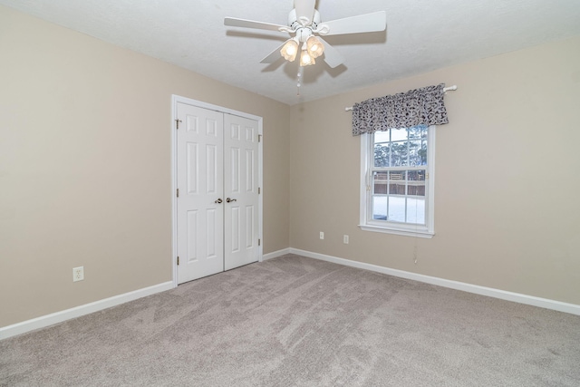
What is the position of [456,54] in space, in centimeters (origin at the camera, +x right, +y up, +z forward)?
(172, 144, 285)

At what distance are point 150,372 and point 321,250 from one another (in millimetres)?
2973

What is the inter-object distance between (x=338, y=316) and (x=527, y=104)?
2.78 metres

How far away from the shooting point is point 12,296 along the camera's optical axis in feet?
7.14

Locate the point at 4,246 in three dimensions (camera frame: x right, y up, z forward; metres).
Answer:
(-2.22, -0.42, 2.14)

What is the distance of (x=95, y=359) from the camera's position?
188 centimetres

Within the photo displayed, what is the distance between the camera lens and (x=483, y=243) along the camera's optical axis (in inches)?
118

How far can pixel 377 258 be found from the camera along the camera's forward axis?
3.78 meters

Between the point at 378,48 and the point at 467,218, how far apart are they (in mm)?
2080

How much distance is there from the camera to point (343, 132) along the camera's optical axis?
4.05m

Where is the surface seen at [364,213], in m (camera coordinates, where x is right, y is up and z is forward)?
(1.06, -0.28, 3.89)

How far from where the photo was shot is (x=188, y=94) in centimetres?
328

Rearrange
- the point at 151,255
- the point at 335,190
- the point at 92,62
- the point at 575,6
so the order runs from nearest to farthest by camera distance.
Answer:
the point at 575,6
the point at 92,62
the point at 151,255
the point at 335,190

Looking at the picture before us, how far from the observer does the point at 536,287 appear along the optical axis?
2.72 meters

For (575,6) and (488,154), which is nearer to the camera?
(575,6)

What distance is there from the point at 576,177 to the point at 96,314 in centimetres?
458

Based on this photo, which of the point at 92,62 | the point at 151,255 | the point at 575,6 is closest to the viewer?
the point at 575,6

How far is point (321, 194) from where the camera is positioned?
14.3 feet

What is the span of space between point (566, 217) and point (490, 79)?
5.07 ft

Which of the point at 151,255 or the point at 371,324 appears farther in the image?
the point at 151,255

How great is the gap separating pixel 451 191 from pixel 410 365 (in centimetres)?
208

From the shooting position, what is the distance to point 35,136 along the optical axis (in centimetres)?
227
